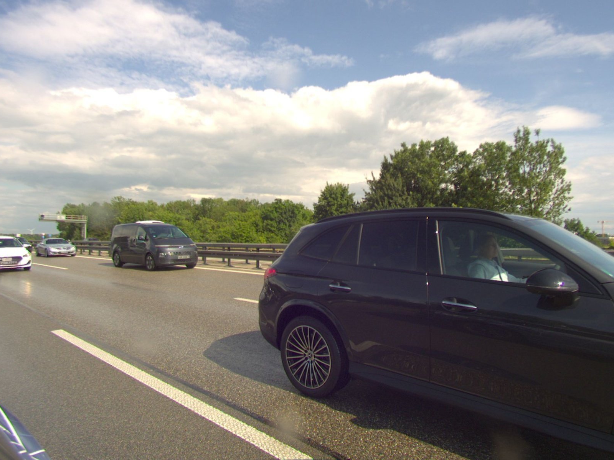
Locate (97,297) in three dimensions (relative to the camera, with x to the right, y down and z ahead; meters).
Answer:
(-4.96, 1.56, 9.10)

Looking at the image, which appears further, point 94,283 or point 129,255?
point 129,255

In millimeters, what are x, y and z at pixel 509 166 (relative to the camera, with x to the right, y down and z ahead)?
(17537, -5340, 32970)

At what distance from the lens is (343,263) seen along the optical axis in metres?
3.84

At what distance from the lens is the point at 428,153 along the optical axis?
4188 cm

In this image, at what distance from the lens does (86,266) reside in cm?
1874

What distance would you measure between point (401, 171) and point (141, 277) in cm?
3503

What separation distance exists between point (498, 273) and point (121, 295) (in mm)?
8403

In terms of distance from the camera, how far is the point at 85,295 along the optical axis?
9.47 meters

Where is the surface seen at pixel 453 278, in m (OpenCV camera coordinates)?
(1.41, 0.45, 3.67)

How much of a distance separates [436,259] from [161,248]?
548 inches

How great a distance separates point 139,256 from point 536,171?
30.9 meters

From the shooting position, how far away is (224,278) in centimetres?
1287

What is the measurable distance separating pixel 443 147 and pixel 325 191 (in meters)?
14.2

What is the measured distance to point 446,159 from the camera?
39.8 m

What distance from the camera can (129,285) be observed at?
1125cm

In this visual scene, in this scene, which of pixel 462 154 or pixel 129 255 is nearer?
pixel 129 255

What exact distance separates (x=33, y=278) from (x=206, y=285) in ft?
23.0

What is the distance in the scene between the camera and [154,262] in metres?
15.3

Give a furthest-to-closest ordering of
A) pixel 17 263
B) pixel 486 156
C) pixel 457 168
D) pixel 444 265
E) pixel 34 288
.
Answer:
1. pixel 457 168
2. pixel 486 156
3. pixel 17 263
4. pixel 34 288
5. pixel 444 265

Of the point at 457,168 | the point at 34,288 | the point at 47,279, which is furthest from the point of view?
the point at 457,168

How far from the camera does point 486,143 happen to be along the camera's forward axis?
35.9 meters

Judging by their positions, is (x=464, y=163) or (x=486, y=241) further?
(x=464, y=163)
